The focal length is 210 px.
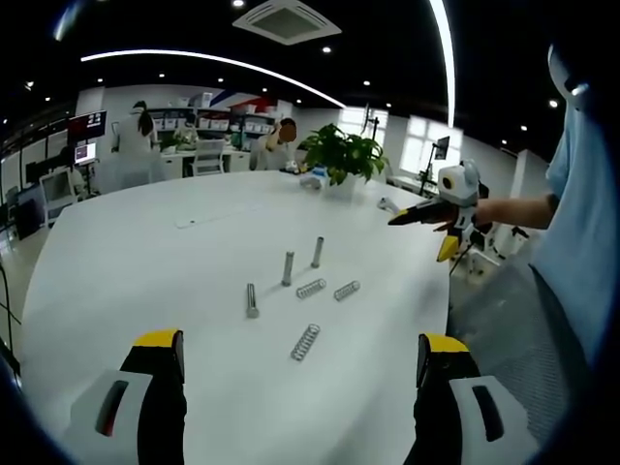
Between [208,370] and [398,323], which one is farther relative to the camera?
[398,323]

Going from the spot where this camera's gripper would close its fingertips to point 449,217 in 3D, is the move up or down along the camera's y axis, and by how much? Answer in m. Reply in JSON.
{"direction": "up", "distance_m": 0.105}

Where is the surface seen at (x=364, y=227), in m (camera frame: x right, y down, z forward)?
(0.189, -0.042, 0.620)

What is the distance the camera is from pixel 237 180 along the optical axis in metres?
0.972

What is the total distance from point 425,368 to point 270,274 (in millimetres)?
294

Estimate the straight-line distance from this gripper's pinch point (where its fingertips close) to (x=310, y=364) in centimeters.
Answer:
11.6

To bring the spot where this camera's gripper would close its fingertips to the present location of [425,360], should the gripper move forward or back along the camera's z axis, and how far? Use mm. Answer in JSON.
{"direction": "back", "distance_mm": 42}

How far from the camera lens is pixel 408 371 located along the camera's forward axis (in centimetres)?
19.2

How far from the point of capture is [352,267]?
39.7 centimetres

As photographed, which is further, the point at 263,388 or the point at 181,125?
the point at 181,125

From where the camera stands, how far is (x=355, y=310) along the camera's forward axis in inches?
11.38

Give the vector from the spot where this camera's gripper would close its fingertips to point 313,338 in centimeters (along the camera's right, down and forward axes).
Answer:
(0.8, 6.3, 11.7)

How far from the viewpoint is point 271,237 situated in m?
0.463

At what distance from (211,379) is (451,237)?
39.3cm

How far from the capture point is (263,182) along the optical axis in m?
1.000

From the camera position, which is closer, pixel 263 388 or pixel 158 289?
pixel 263 388

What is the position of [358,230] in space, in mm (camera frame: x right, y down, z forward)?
(162, -31, 593)

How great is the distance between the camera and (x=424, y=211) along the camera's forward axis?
362mm

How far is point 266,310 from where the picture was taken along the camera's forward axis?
265mm

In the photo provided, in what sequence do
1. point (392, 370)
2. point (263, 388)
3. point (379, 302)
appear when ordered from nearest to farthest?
point (263, 388) < point (392, 370) < point (379, 302)

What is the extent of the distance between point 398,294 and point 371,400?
21.4 centimetres

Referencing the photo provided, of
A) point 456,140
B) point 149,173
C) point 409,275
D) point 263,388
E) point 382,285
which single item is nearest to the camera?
point 263,388

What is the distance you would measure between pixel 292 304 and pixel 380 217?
0.598 metres

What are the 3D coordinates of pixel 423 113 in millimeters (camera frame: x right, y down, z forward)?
(3169, -3367, 3973)

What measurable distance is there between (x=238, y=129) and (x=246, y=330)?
5086 millimetres

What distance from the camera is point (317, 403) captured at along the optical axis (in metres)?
0.156

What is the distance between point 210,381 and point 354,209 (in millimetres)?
742
